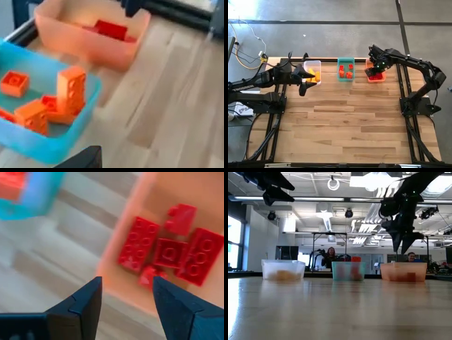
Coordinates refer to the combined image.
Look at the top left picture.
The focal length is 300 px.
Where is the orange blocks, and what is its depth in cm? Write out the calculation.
Location: (40, 107)
Edges: (15, 120), (46, 116)
Size in pixels = sqrt((46 - 15)^2 + (120 - 116)^2) = 31 px
True size: about 3.5 cm
Depth = focal length * true size / size in pixels = 300 * 3.5 / 31 = 33.9 cm
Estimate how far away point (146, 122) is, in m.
0.47
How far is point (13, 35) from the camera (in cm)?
52.2
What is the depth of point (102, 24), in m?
0.59
